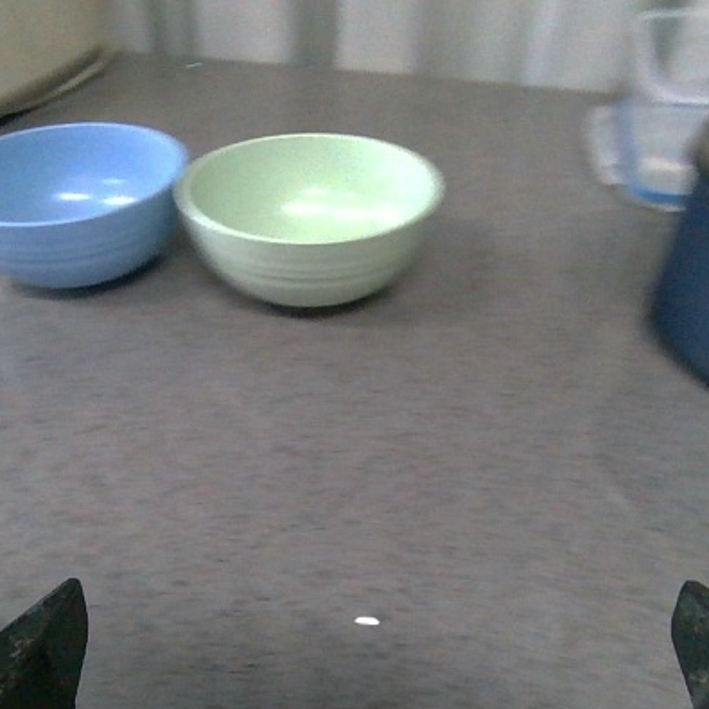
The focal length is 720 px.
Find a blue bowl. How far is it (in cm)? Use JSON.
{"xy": [56, 205], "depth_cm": 43.4}
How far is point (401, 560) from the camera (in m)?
0.26
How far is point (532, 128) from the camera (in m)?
0.58
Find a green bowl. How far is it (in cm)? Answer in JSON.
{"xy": [307, 219], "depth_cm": 43.0}
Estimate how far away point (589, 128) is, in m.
0.58
